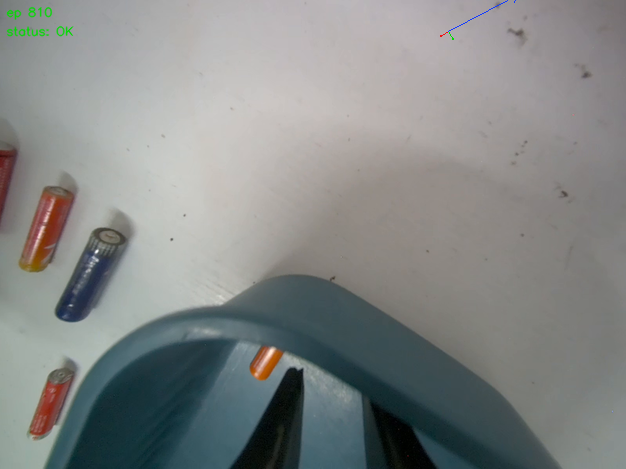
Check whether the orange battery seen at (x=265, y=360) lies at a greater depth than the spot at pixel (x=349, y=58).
Yes.
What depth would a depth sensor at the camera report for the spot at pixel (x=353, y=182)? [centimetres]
10.7cm.
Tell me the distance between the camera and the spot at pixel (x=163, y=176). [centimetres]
12.2cm.
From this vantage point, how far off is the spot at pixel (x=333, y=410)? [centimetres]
12.5cm.
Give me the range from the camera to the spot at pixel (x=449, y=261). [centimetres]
10.6cm.
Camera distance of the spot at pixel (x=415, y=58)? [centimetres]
9.6cm.
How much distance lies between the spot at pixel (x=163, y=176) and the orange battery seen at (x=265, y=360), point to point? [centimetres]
9.0cm.
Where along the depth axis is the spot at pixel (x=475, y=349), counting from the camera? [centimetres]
11.0cm.
